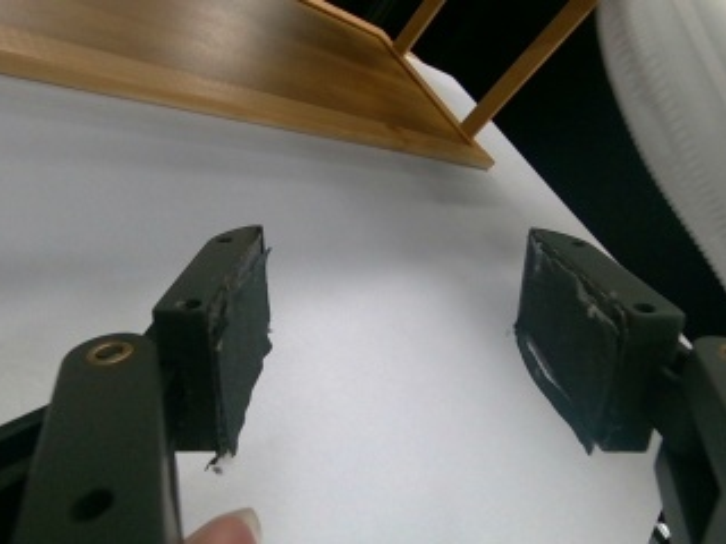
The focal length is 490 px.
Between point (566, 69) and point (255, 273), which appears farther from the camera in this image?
point (566, 69)

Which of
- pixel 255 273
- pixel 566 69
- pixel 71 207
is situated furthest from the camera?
pixel 566 69

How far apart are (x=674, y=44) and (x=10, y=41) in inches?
12.50

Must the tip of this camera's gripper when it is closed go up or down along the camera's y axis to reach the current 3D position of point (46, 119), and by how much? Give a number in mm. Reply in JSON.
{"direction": "up", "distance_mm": 55}

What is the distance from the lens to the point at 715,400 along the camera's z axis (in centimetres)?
6.5

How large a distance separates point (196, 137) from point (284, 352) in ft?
0.403

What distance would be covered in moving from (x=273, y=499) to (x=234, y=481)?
0.044ft

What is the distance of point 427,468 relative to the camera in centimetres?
19.7

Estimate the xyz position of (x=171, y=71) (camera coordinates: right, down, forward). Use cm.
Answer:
(-9.8, -10.3, 25.1)

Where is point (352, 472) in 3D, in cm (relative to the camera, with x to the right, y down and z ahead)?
(-0.4, 7.1, 17.4)

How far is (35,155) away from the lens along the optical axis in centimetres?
17.8

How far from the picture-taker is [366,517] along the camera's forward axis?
0.166m

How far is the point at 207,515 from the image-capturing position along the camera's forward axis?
0.136m

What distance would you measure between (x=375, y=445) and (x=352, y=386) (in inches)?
0.98

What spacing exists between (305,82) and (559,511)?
1.020 feet

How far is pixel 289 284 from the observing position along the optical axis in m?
0.216

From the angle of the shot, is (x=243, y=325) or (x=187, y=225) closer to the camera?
(x=243, y=325)

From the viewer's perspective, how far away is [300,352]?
0.195 m

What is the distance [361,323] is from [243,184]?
0.292ft

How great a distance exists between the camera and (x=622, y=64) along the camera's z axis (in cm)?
28.2

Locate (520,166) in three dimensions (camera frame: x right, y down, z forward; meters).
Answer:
(0.195, -0.131, 0.609)

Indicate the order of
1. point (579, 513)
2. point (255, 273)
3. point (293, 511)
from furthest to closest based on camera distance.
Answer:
point (579, 513) → point (293, 511) → point (255, 273)

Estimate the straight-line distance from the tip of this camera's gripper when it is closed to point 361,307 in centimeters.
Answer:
13.1

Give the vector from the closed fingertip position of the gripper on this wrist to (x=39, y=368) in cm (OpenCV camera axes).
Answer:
(-9.3, 3.1, 2.6)

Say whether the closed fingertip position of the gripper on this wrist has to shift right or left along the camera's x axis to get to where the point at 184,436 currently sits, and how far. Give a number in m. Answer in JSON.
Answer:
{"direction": "left", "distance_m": 0.034}

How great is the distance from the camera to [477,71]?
1.487 m
